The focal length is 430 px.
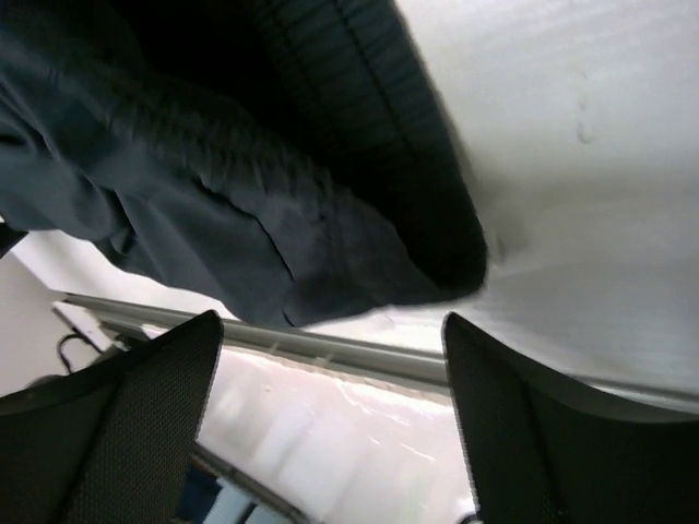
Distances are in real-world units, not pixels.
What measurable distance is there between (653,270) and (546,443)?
0.064 metres

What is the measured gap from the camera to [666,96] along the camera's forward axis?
3.29 inches

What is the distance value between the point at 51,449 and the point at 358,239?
3.59 inches

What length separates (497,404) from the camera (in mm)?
98

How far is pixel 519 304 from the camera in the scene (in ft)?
0.471

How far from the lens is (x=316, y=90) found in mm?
126

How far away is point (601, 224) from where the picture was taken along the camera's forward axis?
0.109 metres

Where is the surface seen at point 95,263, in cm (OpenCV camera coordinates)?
(-25.2, -0.5, 42.0)

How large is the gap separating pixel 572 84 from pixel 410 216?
0.059 metres

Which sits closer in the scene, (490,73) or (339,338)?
(490,73)

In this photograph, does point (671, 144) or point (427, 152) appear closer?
point (671, 144)

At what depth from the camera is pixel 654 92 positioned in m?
0.084

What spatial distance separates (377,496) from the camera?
412 millimetres

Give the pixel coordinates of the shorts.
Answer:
[220, 209]

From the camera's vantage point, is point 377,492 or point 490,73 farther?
point 377,492

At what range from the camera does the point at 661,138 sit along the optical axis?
0.089 meters

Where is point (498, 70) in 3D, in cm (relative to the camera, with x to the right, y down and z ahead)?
(3.4, -4.5, 9.7)

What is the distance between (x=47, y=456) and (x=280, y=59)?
11.1cm
